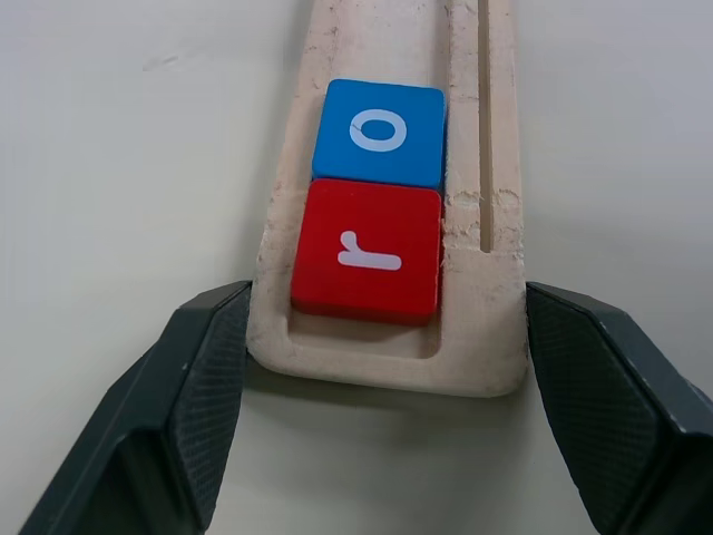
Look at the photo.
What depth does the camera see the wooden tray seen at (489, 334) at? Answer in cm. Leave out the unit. 9.4
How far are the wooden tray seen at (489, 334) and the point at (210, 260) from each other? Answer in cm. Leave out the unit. 7.3
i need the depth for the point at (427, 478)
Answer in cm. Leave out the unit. 9.2
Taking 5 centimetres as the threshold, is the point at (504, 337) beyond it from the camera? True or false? True
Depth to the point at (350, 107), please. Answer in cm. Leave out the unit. 11.2
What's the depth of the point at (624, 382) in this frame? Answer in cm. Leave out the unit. 6.5
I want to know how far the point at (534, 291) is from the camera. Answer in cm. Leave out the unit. 9.3
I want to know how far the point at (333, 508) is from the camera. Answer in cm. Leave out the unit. 8.9
